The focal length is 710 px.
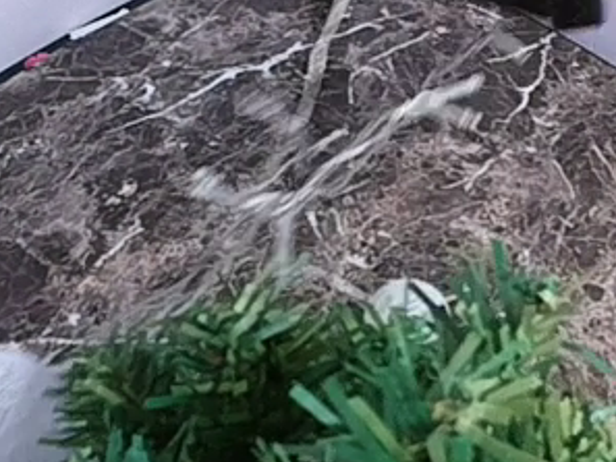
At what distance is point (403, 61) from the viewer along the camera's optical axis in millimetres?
613

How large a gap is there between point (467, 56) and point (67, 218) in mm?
383

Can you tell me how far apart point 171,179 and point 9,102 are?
0.160 m

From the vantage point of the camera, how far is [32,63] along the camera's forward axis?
56.9cm

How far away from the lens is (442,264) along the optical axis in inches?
18.53

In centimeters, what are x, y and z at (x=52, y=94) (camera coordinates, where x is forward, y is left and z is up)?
(53.6, 20.1, 11.2)

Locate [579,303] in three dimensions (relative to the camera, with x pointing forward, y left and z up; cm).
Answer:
(46.4, -18.7, -4.7)

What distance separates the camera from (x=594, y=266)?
487 millimetres

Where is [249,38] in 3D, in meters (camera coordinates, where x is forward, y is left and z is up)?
(0.608, 0.050, 0.169)

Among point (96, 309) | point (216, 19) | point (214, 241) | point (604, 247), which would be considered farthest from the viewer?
point (216, 19)

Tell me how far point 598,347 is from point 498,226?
112mm

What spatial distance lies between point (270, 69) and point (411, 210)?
7.03 inches

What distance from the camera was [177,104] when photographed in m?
0.542

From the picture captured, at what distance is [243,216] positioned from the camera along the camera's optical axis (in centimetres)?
47.5

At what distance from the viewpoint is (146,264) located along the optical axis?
0.441 metres

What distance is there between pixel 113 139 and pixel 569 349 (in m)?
0.352

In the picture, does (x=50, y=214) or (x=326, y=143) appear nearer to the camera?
(x=50, y=214)

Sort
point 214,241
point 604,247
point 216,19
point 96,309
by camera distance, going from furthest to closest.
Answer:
point 216,19 > point 604,247 > point 214,241 > point 96,309

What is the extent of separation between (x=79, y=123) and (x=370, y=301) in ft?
0.844

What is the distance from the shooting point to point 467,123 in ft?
1.867

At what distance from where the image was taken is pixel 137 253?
445mm

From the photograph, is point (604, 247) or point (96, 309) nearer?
point (96, 309)

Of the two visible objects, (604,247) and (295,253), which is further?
(604,247)
